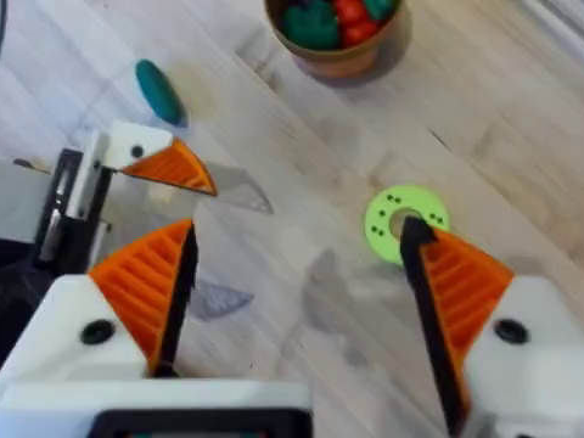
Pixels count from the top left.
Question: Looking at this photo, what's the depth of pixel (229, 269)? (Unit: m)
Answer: 0.526 m

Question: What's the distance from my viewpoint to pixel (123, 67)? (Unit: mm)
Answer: 567 mm

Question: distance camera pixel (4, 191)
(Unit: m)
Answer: 0.321 m

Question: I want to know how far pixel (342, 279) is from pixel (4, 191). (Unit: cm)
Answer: 33.2 cm

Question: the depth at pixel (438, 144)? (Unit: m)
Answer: 0.492 m

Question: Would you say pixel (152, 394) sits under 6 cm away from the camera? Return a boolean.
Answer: false

